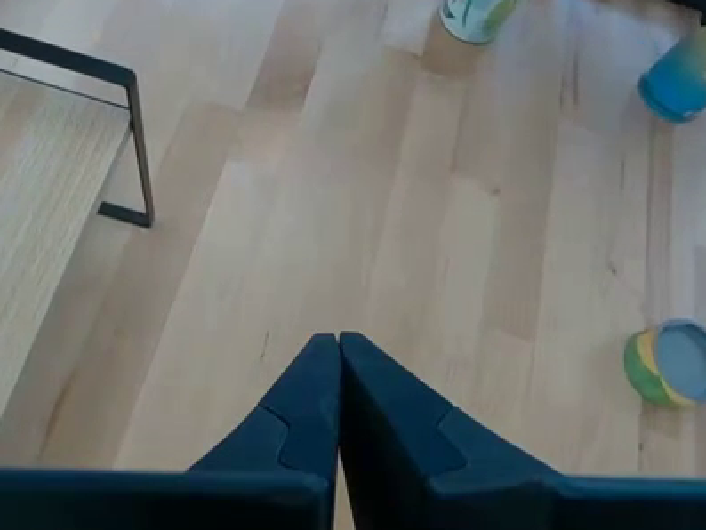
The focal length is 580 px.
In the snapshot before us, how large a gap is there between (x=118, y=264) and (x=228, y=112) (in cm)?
16.3

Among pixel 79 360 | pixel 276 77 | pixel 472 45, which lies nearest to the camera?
pixel 79 360

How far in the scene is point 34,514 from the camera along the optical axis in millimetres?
33

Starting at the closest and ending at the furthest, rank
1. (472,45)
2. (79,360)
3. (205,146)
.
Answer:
(79,360)
(205,146)
(472,45)

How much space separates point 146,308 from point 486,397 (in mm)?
267

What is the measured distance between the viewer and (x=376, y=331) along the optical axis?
453 mm

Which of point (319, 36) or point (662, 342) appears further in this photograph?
point (319, 36)

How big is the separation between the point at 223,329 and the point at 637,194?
1.331 feet

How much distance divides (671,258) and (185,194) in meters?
0.434

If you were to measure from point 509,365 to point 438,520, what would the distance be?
0.436 m

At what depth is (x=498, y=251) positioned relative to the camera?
1.666 feet

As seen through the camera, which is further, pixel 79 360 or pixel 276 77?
pixel 276 77

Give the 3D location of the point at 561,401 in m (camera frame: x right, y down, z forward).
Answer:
(0.161, 0.106, 0.476)

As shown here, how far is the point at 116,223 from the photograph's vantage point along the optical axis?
1.394 feet

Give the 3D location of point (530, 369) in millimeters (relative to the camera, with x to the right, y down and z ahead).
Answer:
(138, 82, 478)

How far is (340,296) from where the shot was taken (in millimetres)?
455

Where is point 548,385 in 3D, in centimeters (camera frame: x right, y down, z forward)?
(15.2, 9.4, 47.8)

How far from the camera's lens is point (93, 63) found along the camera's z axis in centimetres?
26.6

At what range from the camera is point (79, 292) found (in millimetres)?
399

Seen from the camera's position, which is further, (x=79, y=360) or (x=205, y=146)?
(x=205, y=146)

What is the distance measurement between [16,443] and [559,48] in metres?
0.605

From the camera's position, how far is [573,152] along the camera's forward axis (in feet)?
1.867

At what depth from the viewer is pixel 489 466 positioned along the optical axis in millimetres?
61
